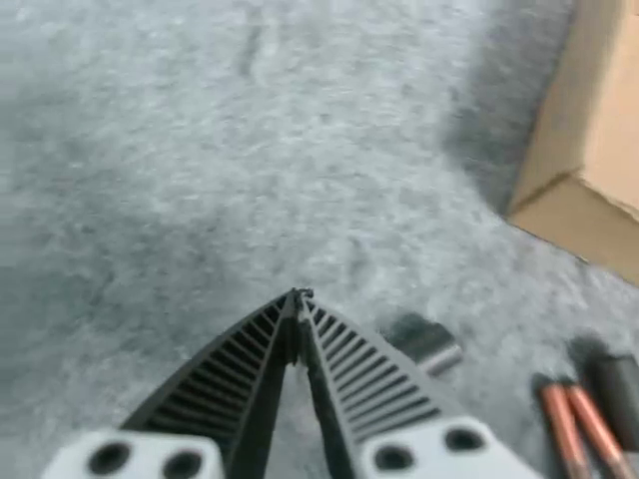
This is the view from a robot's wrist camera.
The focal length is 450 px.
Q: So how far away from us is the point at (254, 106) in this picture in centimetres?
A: That's 19.8 cm.
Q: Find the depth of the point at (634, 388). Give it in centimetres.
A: It's about 16.2 cm away.
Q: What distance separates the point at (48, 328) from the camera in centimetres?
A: Somewhere near 16.4 cm.
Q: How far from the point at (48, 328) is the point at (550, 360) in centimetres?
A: Approximately 18.9 cm.
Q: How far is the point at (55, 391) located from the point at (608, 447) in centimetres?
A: Approximately 19.6 cm.
